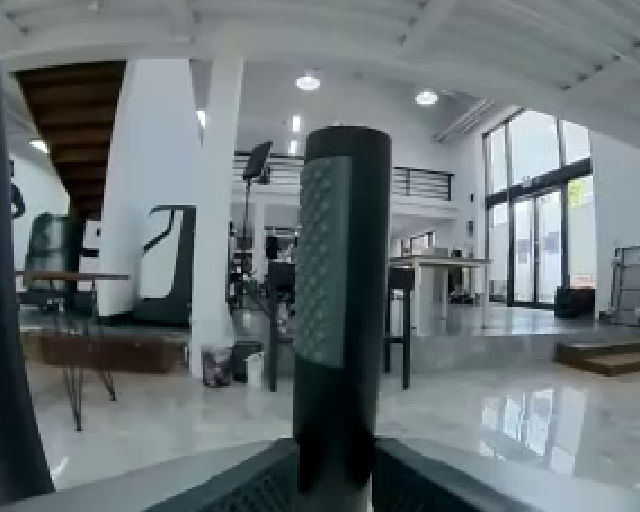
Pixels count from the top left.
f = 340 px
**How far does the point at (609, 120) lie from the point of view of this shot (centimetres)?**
324.6 centimetres, roughly.

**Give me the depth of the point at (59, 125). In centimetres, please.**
Somewhere near 330.9 centimetres.

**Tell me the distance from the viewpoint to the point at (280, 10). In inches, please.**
Estimated at 99.3 inches.

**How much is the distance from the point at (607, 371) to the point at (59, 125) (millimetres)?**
Around 6176 millimetres, point to point.

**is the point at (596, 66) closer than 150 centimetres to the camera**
no

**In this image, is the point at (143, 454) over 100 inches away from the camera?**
no

